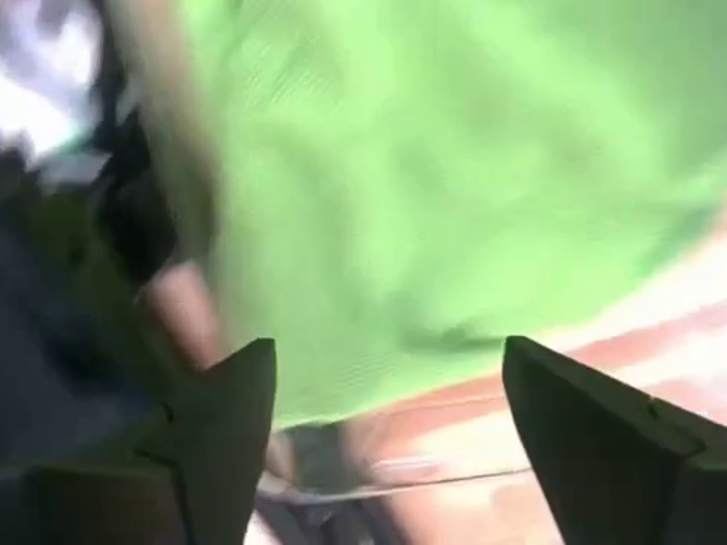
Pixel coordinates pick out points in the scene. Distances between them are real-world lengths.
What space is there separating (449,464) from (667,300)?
0.17m

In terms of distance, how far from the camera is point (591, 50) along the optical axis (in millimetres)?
209

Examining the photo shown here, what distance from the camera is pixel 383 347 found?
0.25 metres

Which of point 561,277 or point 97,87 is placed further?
point 561,277

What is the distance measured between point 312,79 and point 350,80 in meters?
0.02

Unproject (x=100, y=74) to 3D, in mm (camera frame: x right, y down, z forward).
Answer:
(-107, -80, 195)

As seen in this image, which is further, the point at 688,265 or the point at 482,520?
the point at 482,520

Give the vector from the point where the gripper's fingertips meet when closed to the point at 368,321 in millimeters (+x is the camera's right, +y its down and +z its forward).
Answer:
(-4, 5, 140)

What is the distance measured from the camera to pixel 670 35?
8.19 inches

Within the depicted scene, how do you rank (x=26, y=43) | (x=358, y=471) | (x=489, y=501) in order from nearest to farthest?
1. (x=26, y=43)
2. (x=358, y=471)
3. (x=489, y=501)

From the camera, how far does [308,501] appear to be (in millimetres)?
306

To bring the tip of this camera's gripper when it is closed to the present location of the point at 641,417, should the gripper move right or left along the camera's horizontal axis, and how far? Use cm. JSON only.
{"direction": "right", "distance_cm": 3.3}

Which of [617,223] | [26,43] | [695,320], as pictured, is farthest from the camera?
[695,320]

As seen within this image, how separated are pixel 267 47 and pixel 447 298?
14.4cm

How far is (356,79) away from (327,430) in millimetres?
200

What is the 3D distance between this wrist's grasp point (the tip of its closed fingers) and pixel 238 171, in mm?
144

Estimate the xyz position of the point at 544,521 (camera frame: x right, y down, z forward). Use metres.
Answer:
(0.132, 0.183, 0.360)

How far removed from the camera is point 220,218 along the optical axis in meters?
0.23

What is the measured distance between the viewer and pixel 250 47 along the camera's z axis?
0.20 m

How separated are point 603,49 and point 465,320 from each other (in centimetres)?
13.8

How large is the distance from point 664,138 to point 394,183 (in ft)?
0.41

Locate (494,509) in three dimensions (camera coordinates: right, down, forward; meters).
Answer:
(0.093, 0.170, 0.350)

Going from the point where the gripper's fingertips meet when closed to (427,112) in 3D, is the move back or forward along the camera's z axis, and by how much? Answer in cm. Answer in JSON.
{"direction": "forward", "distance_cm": 10.4}

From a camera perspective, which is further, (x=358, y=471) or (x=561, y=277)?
(x=358, y=471)

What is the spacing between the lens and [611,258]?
257 mm

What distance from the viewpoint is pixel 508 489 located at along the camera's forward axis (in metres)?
0.34

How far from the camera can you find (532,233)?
0.809 ft
